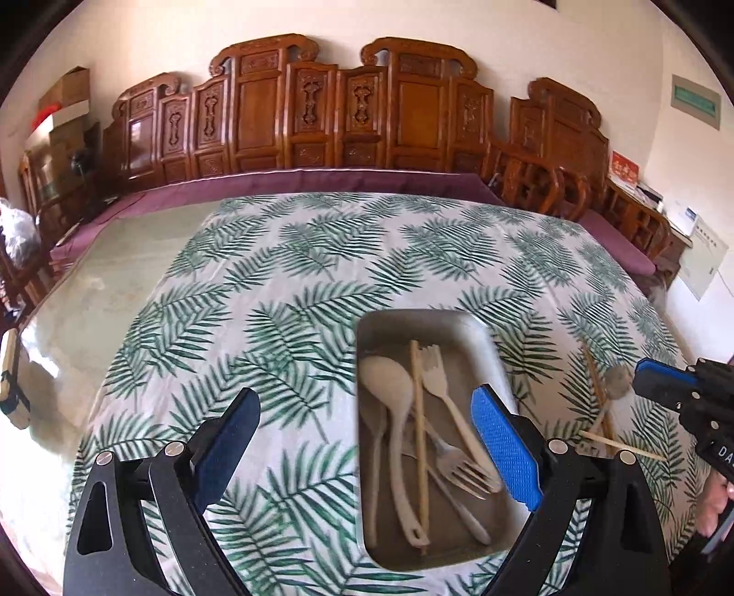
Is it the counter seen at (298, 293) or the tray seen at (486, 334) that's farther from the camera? The counter, I'd say.
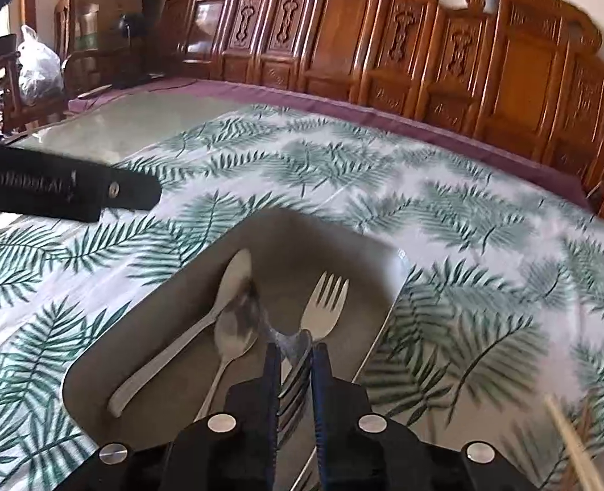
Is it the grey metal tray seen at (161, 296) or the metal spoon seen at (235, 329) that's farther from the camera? The metal spoon, I'd say.
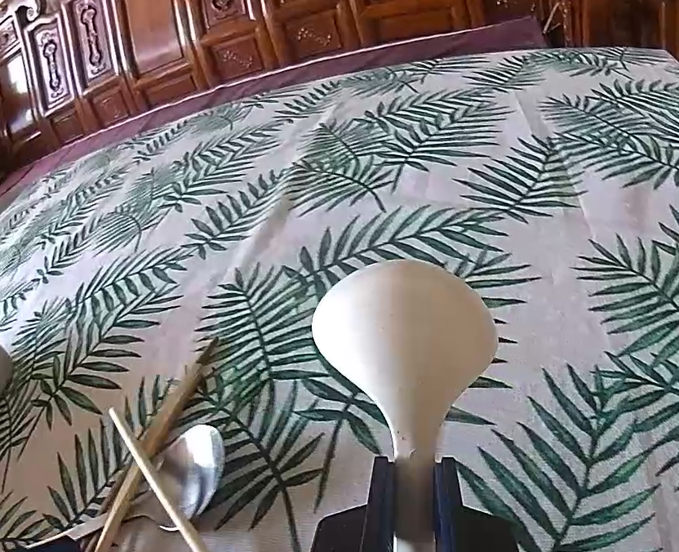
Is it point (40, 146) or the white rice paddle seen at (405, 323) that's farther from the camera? Point (40, 146), I'd say.
